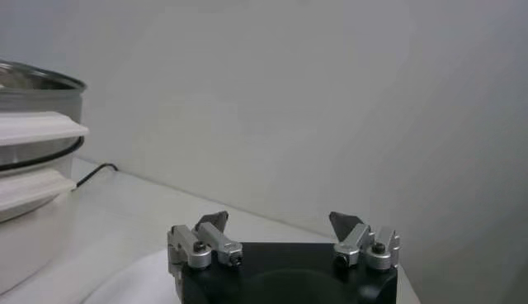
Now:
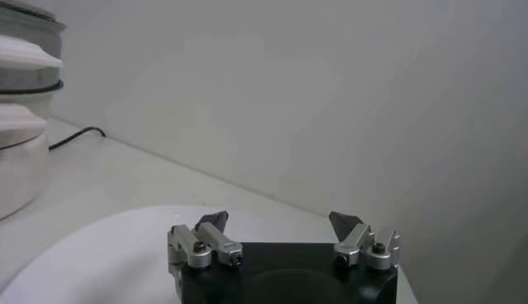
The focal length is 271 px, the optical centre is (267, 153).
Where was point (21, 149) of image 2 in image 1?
[51, 204]
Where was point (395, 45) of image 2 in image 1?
[393, 72]
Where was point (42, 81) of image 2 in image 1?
[68, 142]
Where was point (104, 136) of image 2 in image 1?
[118, 171]
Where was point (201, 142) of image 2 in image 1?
[211, 172]
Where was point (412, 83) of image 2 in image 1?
[413, 107]
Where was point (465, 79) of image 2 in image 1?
[464, 101]
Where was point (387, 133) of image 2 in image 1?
[391, 155]
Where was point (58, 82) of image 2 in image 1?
[80, 137]
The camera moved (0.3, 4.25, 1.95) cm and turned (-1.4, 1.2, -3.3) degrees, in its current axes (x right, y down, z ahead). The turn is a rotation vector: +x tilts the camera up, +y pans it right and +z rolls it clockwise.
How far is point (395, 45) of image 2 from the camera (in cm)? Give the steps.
Match in image 1: (393, 72)
Lens distortion: small
Corrected for the turn = (393, 72) rotated by (1.4, -1.2, 3.3) degrees = (392, 73)
Disparity in y = 73 - 45 = 28 px
Pixels from centre = 73 - 153 = -80 px
Depth = (focal length · move down - pixels from centre · move ahead) / disparity = (271 · 4.25 - (-80) · 1.95) / 28 = (1151.75 - (-156)) / 28 = 1307.75 / 28 = 46.7 cm
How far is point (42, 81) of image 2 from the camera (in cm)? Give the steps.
Match in image 1: (68, 142)
Lens distortion: small
Corrected for the turn = (68, 142) rotated by (1.4, -1.2, 3.3) degrees = (60, 123)
Disparity in y = 123 - 81 = 42 px
Pixels from centre = 123 - 153 = -30 px
Depth = (focal length · move down - pixels from centre · move ahead) / disparity = (271 · 4.25 - (-30) · 1.95) / 42 = (1151.75 - (-58.5)) / 42 = 1210.25 / 42 = 28.8 cm
